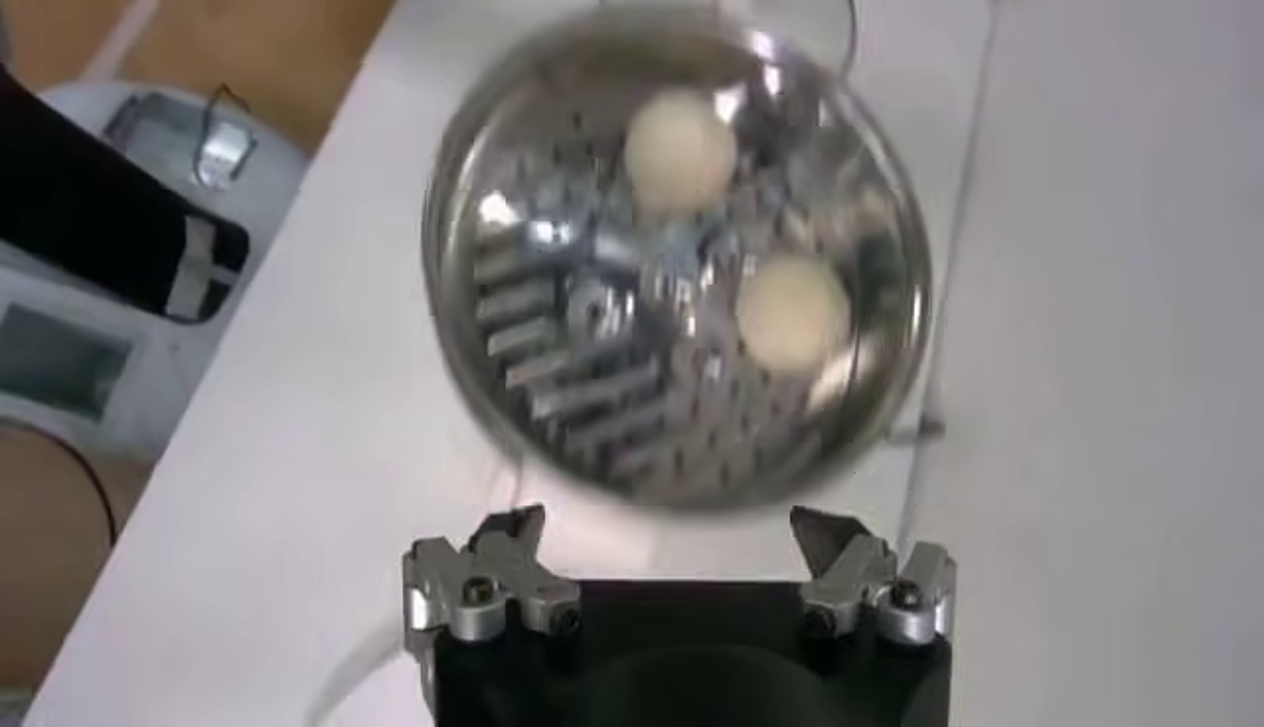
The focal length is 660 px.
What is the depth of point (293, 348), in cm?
51.0
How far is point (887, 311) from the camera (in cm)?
39.8
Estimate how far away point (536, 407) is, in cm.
39.5
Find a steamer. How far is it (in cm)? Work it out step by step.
Position in the image: (496, 324)
Edge pixels: (426, 275), (926, 239)
Size in pixels = sqrt((926 - 426)**2 + (275 - 239)**2) = 501 px
Physical size ~ 28.6 cm
Depth = focal length * physical size / size in pixels = 660 * 28.6 / 501 = 37.7 cm
